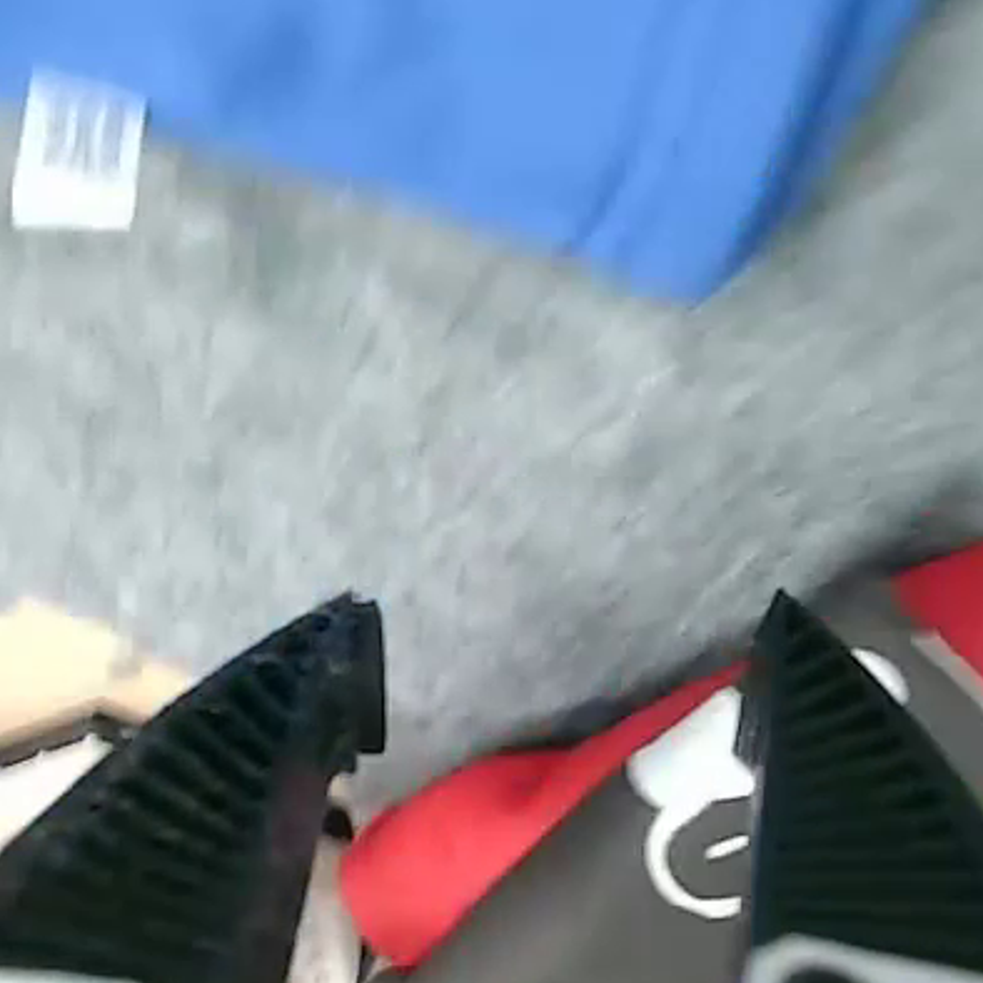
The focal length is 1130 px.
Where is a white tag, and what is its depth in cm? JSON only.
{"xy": [78, 155], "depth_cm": 17.2}
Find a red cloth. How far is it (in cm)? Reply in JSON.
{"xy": [472, 834], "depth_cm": 21.3}
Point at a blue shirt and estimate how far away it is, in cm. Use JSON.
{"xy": [425, 26], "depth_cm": 15.4}
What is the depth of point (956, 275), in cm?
16.7
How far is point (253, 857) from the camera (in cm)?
9.2
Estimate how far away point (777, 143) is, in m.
0.153
